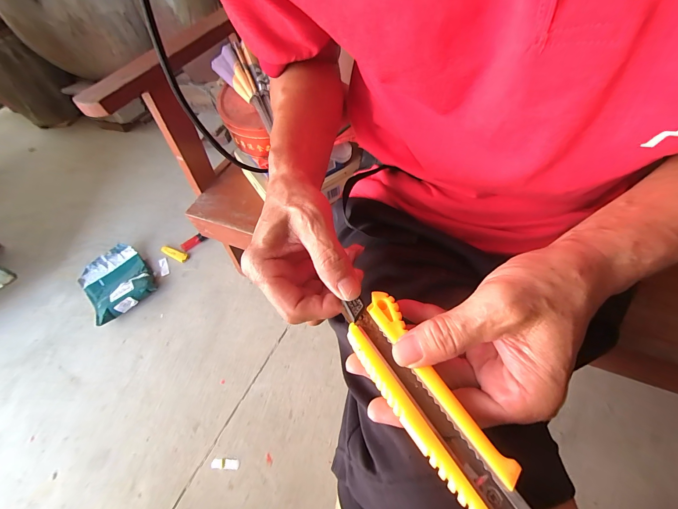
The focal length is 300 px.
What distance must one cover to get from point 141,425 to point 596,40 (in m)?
1.04

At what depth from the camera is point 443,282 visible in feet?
0.92

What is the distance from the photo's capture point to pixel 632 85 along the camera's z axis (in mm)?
170

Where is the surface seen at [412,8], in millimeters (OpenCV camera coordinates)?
(43, -145, 176)

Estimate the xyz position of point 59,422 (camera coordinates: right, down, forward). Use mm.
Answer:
(-725, 437, 779)

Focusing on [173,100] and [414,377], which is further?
[173,100]

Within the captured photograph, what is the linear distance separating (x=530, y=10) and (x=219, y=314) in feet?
3.19

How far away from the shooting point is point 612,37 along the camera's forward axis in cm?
15.0

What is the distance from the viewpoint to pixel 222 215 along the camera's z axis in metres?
0.70

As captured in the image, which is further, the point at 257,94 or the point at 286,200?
the point at 257,94

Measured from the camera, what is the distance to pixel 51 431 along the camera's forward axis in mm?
766

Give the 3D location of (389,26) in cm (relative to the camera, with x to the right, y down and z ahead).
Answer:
(3.3, -14.6, 19.3)

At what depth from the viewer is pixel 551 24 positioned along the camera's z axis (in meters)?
0.15

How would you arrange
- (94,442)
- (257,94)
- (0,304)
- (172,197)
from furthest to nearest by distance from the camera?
(172,197) > (0,304) > (94,442) > (257,94)

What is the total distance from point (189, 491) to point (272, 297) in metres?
0.74

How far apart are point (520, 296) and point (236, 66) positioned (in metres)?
0.61

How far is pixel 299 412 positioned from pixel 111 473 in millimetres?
455

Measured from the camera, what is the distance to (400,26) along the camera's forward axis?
189 mm

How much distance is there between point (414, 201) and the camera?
35.3 centimetres

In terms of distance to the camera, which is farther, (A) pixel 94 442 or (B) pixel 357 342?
(A) pixel 94 442

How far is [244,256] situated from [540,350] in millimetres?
199

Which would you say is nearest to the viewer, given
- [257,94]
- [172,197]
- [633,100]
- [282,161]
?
[633,100]

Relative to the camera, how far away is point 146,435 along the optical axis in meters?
0.76
